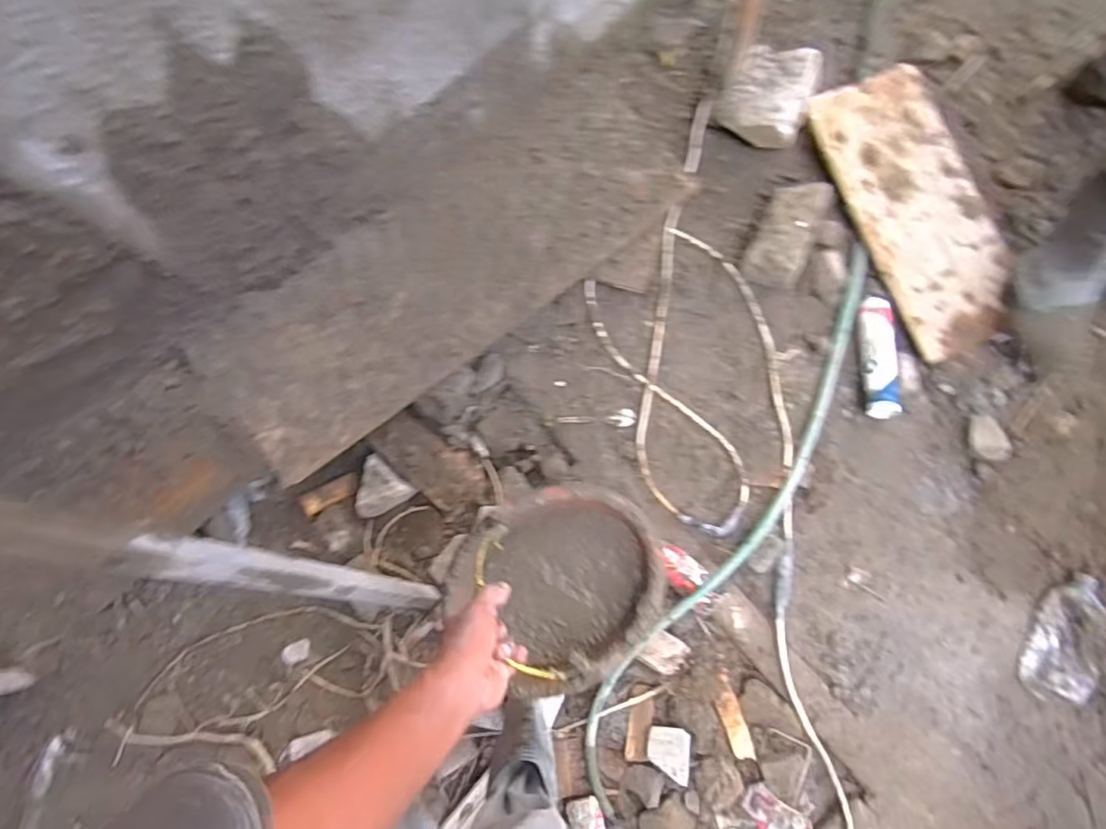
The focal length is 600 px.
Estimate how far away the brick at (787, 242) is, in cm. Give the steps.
Edges: (810, 182), (762, 286)
True span: about 22.2 cm
Span in the image = sqrt((810 - 762)^2 + (286 - 182)^2) = 115 px
Distance from the camera = focal length * true span / span in the image = 600 * 22.2 / 115 = 115.8 cm
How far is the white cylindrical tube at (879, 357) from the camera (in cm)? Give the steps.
Edges: (873, 295), (884, 420)
True span: about 23.2 cm
Span in the image = sqrt((884 - 873)^2 + (420 - 295)^2) = 125 px
Distance from the camera = focal length * true span / span in the image = 600 * 23.2 / 125 = 111.4 cm
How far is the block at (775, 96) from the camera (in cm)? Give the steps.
Edges: (804, 47), (758, 149)
True span: about 22.2 cm
Span in the image = sqrt((804 - 758)^2 + (149 - 47)^2) = 112 px
Distance from the camera = focal length * true span / span in the image = 600 * 22.2 / 112 = 118.9 cm
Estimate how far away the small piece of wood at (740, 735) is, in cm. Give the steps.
Edges: (716, 674), (756, 781)
True span: about 20.9 cm
Span in the image = sqrt((756 - 716)^2 + (781 - 674)^2) = 114 px
Distance from the camera = focal length * true span / span in the image = 600 * 20.9 / 114 = 110.0 cm
